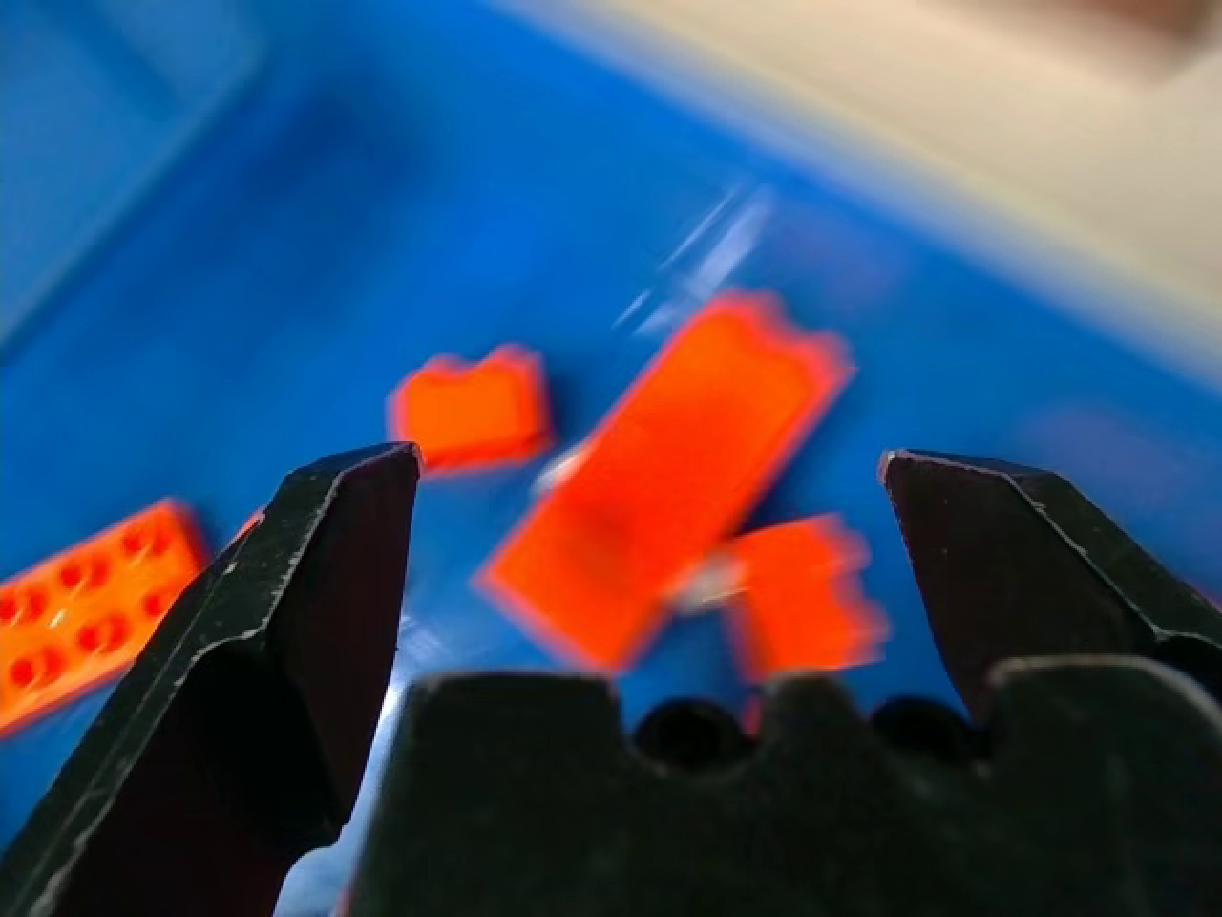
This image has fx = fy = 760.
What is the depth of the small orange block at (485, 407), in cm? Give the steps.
True size ≈ 3.3 cm
Edges: (390, 421), (545, 399)
Size in the image = √((545 - 390)² + (421 - 399)²) = 157 px
Distance from the camera = focal length · true size / size in the image = 760 · 3.3 / 157 = 16.0 cm
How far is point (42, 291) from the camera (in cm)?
18.5
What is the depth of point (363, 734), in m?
0.072
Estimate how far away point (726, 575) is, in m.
0.141
